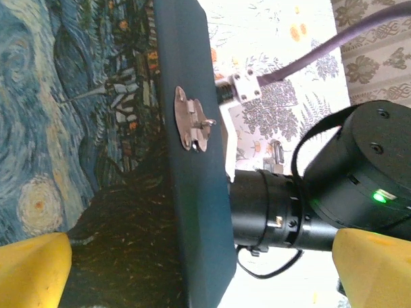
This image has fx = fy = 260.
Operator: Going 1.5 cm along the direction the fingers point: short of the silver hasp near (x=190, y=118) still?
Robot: Yes
